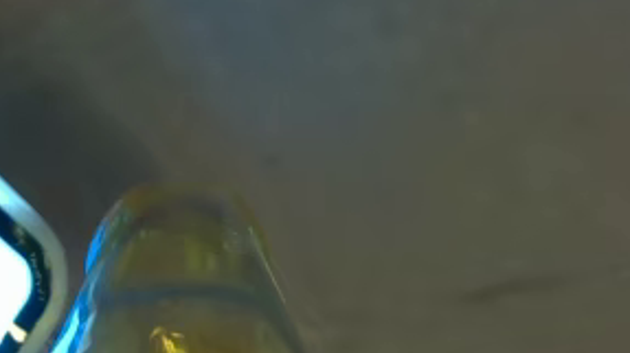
1. Let me know whether the point at (336, 5) is farther from the camera than 40 cm.
no
2. Let me know whether the point at (77, 235) is farther from the camera than 42 cm.
no
3. Let me know whether the point at (288, 283) is farther from the camera than 10 cm.
yes
4. Let me know whether the point at (266, 44) is farther from the camera than 30 cm.
no
5. Let me know whether the point at (97, 77) is farther from the camera than 16 cm.
yes
6. Let me know whether the point at (556, 143) is farther from the camera than 10 cm.
yes
7. Camera-to-point at (121, 29) range?
23 cm
